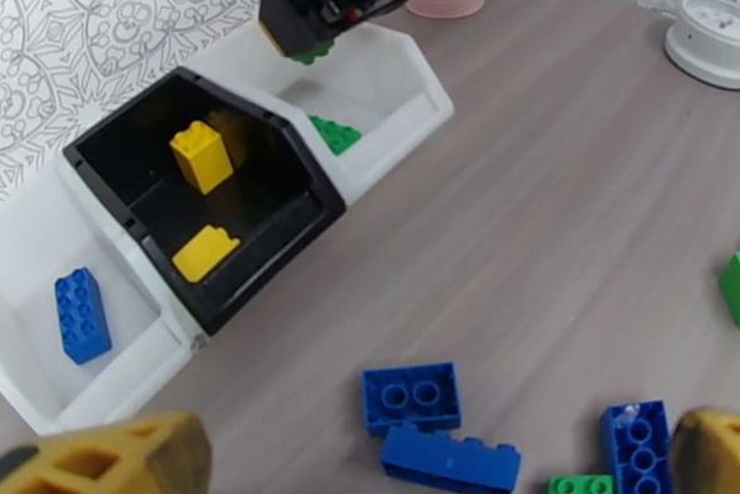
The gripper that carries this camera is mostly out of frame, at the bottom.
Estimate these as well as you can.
Between the black bin at 322,186 and the loose legos at 448,461, my fingertips are closest to the loose legos.
